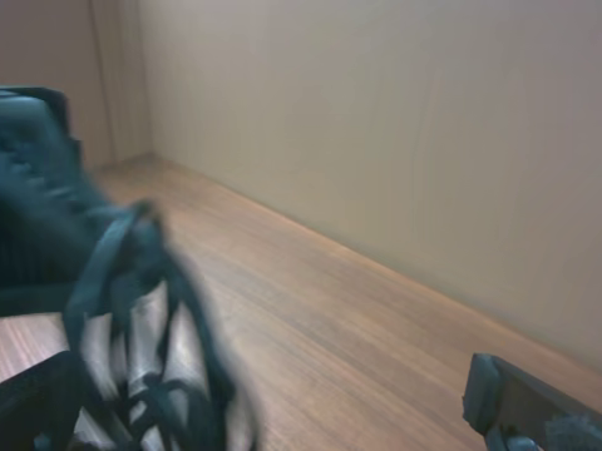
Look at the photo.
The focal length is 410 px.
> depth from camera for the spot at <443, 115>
The spot at <443, 115> is at a depth of 59.7 cm.
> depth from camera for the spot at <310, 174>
The spot at <310, 174> is at a depth of 79.8 cm.
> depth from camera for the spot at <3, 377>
The spot at <3, 377> is at a depth of 48.7 cm.
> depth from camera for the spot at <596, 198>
The spot at <596, 198> is at a depth of 51.8 cm.
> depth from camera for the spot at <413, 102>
The spot at <413, 102> is at a depth of 61.7 cm.
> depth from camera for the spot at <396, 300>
The spot at <396, 300> is at a depth of 67.6 cm.
